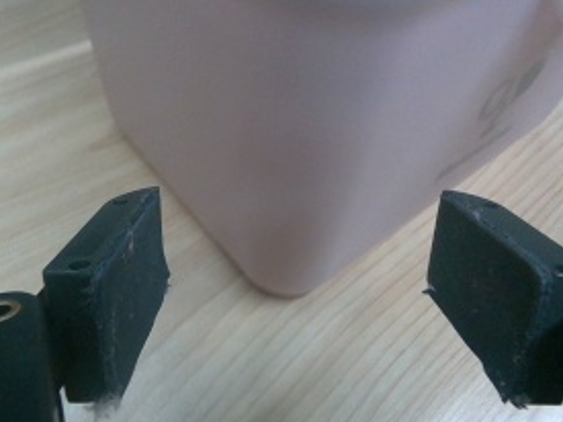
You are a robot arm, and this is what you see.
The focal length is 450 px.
what is distance of the surface at (265, 347) to the camera
Tell me briefly.
It's about 16.4 centimeters away.
Let me know the depth of the surface at (512, 349). Tell me briefly.
7.8 centimeters from the camera.
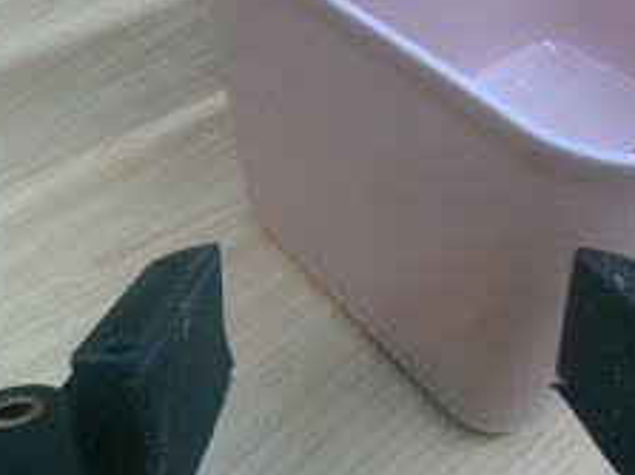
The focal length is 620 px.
what is distance of the surface at (152, 385) to the camera
Tell me briefly.
It's about 7.2 centimeters away.
Let me know the depth of the surface at (89, 254). Tell me briefly.
25.6 centimeters from the camera.
